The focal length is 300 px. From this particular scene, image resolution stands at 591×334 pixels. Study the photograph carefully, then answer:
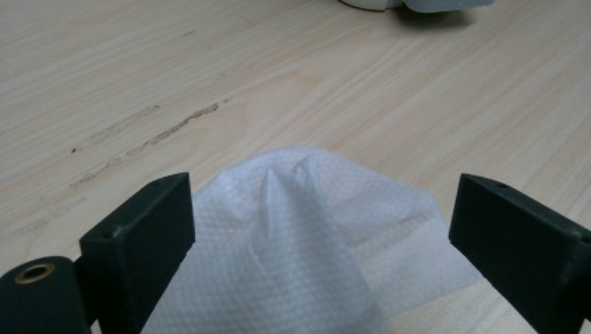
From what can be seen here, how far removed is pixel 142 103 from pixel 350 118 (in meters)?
0.134

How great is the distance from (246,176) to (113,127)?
0.323 feet

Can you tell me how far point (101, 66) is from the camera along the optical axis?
0.708 feet

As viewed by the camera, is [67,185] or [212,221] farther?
[67,185]

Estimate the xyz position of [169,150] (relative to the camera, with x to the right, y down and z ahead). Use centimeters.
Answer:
(-7.4, -1.0, 17.6)

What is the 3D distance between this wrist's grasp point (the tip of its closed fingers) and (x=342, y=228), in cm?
3.6

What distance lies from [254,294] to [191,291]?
0.090 ft

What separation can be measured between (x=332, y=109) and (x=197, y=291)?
5.08 inches

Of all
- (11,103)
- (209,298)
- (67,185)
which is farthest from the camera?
(11,103)

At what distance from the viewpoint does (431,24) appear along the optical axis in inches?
9.51

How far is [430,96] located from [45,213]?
233mm

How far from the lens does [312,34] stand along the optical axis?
0.769ft

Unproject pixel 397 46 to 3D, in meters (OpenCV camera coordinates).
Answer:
(0.077, -0.091, 0.226)

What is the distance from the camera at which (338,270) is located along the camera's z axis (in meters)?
0.119

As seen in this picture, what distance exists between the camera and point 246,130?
18.5cm

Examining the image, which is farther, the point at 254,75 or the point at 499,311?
the point at 254,75

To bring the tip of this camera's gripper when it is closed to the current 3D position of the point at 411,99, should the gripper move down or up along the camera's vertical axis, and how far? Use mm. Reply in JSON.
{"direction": "up", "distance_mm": 52}

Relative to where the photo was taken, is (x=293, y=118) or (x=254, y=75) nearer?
(x=293, y=118)

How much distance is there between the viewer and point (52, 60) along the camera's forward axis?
21.9 centimetres

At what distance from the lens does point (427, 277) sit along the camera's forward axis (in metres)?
0.138

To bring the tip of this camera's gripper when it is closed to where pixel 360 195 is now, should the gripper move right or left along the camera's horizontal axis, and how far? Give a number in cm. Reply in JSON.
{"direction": "right", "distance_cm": 2.4}

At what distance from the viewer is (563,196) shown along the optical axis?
0.158 m

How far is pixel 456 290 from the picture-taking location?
0.135 meters

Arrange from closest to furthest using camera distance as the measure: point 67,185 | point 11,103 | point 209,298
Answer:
point 209,298, point 67,185, point 11,103

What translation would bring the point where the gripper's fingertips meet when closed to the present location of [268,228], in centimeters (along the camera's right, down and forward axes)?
(-2.1, 1.8, 1.3)

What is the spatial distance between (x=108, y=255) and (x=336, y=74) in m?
0.183

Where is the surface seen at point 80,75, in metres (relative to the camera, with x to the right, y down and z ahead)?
(-0.151, -0.064, 0.211)
